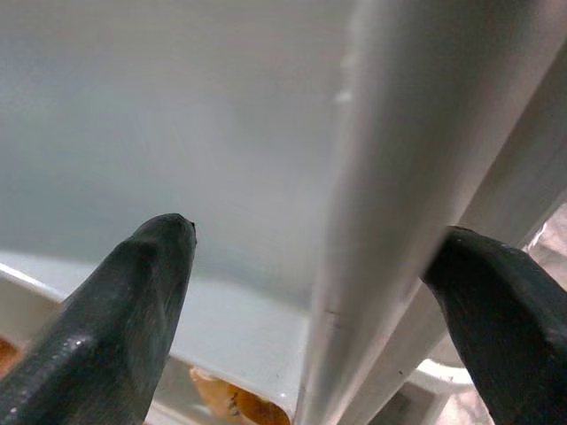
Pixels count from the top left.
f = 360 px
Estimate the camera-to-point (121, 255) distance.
The range from the camera to point (121, 255) is 70 mm.
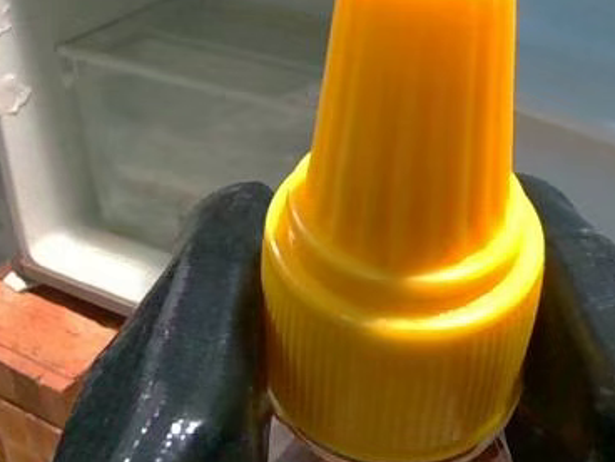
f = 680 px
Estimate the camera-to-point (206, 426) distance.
The range from the camera to point (206, 426) is 57 mm.
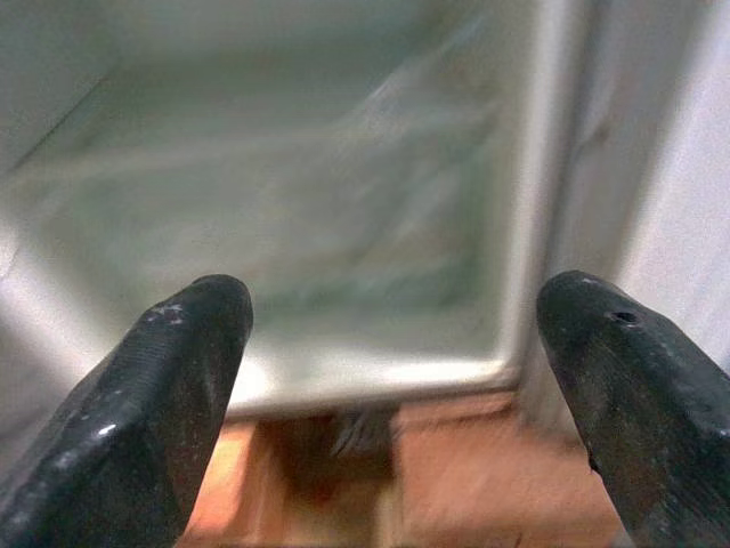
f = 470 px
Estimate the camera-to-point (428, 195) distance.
The range from the camera to point (428, 195) is 408 mm.
